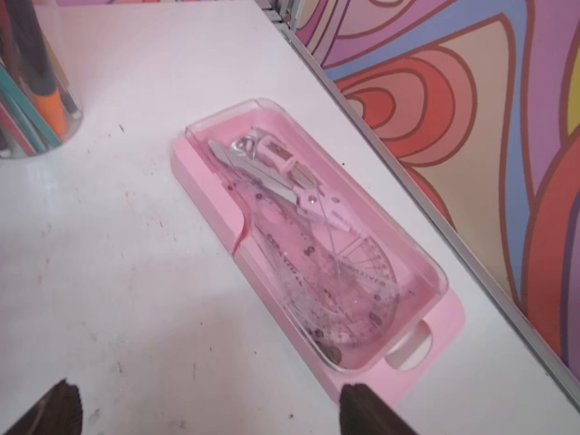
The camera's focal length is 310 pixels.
Where in the image do you see the pink geometry case, and how far from the camera (in centimetres)?
<307, 245>, 20.9 centimetres
